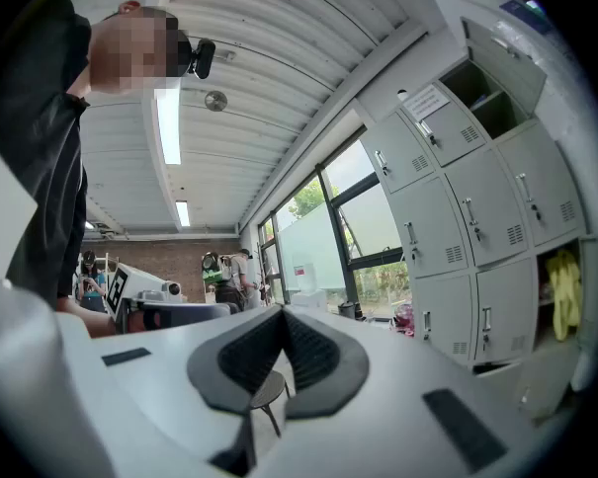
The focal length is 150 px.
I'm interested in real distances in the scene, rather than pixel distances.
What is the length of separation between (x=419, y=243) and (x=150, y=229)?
531.6 centimetres

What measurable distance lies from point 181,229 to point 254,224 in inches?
84.18

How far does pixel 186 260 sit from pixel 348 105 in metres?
4.991

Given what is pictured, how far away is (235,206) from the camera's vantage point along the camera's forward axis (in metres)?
3.536

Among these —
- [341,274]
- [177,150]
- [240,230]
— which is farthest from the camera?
[240,230]

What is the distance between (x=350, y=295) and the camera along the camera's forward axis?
1.801 meters

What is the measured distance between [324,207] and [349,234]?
59.2cm

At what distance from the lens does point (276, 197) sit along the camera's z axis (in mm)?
2971

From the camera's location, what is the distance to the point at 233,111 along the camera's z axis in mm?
1298

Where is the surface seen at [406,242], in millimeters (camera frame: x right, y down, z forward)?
(550, 20, 685)

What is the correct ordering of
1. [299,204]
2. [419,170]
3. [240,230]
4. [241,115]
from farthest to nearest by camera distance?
[240,230], [299,204], [241,115], [419,170]

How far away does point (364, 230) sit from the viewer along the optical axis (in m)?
1.742

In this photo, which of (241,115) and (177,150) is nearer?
(177,150)

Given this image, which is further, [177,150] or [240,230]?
[240,230]

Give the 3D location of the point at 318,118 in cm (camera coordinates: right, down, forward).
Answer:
(27.3, -150.2, 155.3)

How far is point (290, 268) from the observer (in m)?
3.091

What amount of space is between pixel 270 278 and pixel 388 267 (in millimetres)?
3045

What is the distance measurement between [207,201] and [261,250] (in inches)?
76.31

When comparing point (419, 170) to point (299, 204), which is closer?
point (419, 170)

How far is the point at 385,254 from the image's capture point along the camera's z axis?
1437 millimetres

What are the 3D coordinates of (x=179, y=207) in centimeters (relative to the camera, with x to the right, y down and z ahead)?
(-226.1, -58.8, 230.6)

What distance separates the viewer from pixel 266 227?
406.7 cm

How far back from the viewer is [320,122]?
1.553m
